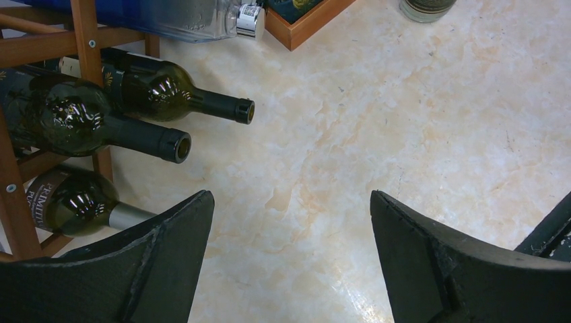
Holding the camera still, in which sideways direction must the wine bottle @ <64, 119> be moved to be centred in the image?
Right

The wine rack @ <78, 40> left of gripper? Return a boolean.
True

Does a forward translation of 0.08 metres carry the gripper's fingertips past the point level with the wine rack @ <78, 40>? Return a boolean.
False

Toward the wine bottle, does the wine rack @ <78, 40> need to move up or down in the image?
Down

